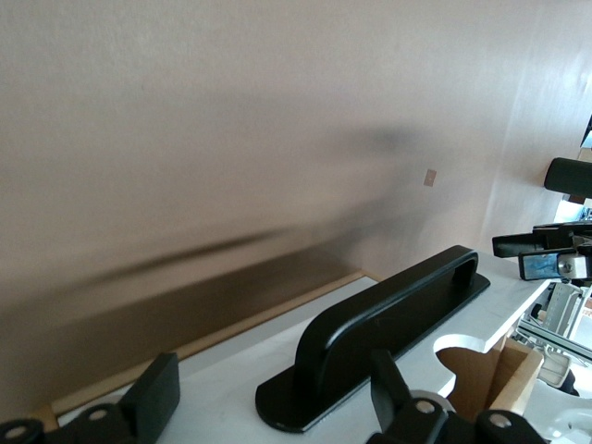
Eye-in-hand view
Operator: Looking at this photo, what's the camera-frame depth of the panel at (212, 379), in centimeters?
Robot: 17.7 cm.
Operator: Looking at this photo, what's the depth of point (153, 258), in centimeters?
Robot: 25.4 cm.
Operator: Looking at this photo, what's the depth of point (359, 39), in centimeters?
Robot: 33.3 cm.
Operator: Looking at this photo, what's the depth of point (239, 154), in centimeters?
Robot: 27.9 cm.
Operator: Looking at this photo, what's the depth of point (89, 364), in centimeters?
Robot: 24.5 cm.
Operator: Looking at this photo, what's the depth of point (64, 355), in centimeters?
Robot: 23.1 cm.
